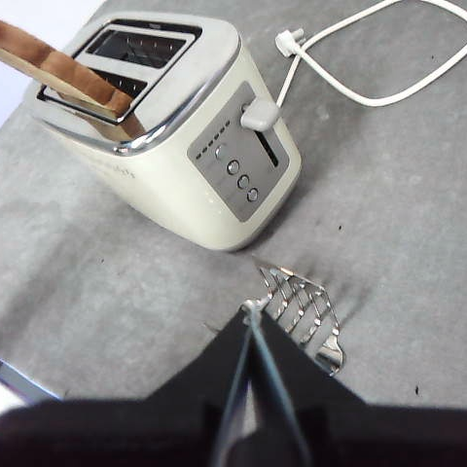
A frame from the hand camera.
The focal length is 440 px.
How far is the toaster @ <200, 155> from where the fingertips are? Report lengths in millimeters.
242 mm
